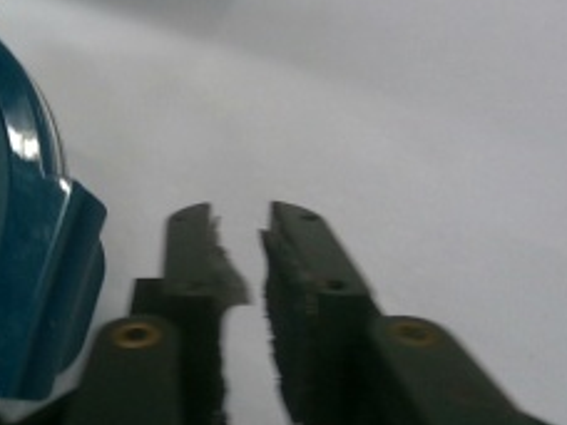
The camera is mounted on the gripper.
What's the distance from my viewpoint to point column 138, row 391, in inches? Roughly 2.3 inches
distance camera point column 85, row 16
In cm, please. Roughly 22.7 centimetres
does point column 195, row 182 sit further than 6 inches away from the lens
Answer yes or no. Yes
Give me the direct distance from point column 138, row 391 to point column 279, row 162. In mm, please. Roughly 147 millimetres
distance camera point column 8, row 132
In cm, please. Roughly 12.2 centimetres
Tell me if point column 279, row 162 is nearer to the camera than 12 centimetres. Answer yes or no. No
